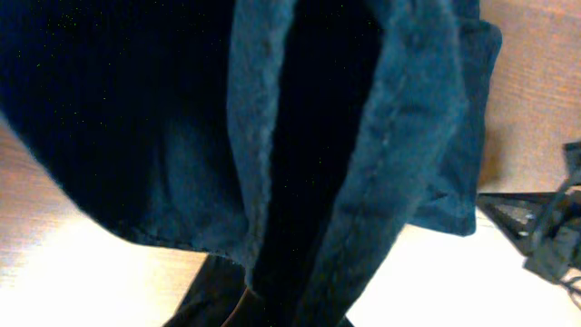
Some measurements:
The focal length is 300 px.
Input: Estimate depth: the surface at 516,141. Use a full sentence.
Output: The camera is separated from the surface at 516,141 by 0.374 m.
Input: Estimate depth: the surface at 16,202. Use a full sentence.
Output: The camera is separated from the surface at 16,202 by 0.334 m.
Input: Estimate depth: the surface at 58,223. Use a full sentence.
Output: The camera is separated from the surface at 58,223 by 0.342 m.
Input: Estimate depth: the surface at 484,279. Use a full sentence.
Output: The camera is separated from the surface at 484,279 by 0.408 m.
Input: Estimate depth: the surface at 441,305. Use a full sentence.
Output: The camera is separated from the surface at 441,305 by 0.410 m.
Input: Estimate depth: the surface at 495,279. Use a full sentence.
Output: The camera is separated from the surface at 495,279 by 0.410 m.
